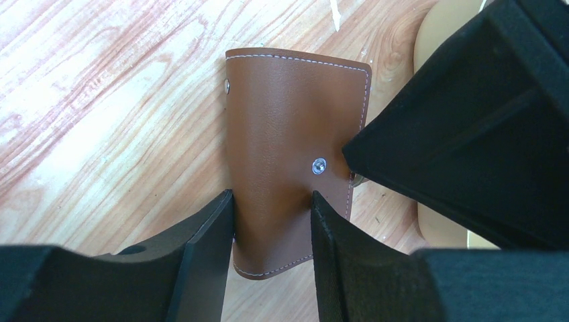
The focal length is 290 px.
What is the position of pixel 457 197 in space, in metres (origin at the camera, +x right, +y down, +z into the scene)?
(0.057, 0.012, 0.093)

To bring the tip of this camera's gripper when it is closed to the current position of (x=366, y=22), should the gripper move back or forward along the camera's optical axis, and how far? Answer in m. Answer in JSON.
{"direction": "forward", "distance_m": 0.022}

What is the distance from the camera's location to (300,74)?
5.00 inches

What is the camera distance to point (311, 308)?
194mm

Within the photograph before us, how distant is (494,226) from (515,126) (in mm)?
31

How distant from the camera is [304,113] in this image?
13.2cm

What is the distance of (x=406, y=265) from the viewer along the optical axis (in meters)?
0.036

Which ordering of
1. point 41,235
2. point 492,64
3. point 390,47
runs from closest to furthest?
1. point 492,64
2. point 41,235
3. point 390,47

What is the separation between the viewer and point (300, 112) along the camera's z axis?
0.131 meters

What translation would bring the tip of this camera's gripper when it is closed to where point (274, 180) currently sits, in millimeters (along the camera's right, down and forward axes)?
(3, -10, -17)

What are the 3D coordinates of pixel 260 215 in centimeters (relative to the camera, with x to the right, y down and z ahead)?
(-1.0, 2.6, 13.5)

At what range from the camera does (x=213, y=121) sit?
14.3 centimetres

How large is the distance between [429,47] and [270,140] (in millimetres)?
121

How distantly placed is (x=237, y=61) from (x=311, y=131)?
0.045 metres

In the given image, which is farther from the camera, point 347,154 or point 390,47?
point 390,47

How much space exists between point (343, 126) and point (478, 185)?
2.75 inches

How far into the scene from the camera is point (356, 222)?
19.7 centimetres

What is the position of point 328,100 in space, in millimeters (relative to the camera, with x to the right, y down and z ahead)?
(22, -28, 137)

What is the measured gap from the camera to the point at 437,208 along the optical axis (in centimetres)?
9.9

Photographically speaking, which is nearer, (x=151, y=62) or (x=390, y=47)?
(x=151, y=62)

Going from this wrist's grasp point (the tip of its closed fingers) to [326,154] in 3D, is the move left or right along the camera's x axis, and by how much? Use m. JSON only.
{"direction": "right", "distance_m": 0.028}

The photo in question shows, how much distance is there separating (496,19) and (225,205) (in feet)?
0.346

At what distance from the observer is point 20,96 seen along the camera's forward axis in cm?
11.0

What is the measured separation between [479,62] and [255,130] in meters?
0.082

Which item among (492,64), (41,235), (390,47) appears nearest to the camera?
(492,64)

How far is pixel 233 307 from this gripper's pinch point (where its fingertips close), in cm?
7.3

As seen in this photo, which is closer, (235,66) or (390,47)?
(235,66)
